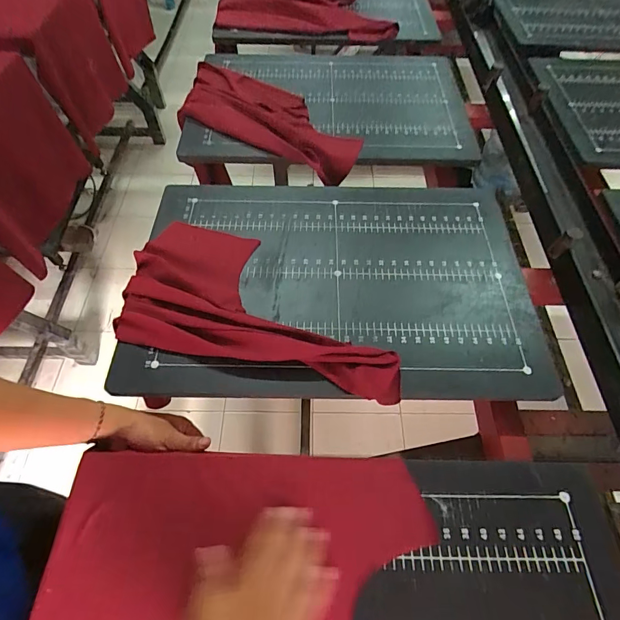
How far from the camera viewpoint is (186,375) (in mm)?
523

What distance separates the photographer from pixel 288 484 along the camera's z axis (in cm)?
44.4

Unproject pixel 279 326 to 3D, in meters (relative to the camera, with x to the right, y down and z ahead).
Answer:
(-0.042, 0.023, 0.536)

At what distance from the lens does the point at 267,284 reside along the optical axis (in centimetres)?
60.3

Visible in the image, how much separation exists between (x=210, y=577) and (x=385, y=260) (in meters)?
0.475

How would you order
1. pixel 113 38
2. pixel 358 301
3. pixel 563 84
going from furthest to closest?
pixel 113 38, pixel 563 84, pixel 358 301

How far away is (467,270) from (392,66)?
25.48 inches

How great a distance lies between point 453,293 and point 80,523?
1.820ft

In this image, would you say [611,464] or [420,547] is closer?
[420,547]

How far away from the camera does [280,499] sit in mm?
433

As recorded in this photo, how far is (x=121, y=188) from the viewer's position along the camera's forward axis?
212.0 centimetres

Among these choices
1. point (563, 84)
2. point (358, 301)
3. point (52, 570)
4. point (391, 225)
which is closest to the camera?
point (52, 570)

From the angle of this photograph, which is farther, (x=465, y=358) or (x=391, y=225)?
(x=391, y=225)

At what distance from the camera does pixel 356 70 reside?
3.090 feet

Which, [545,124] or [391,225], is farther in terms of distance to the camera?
[545,124]

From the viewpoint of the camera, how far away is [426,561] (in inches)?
16.22

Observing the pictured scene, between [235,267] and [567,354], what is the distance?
4.934 feet

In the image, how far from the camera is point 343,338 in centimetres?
55.5

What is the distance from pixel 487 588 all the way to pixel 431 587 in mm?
57

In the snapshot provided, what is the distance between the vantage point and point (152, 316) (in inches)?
21.69

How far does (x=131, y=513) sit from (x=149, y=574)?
6.5cm

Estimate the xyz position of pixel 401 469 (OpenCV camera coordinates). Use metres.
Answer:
(0.107, 0.187, 0.462)

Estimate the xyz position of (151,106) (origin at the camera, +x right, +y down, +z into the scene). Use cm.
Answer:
(-97.4, -124.7, 240.9)
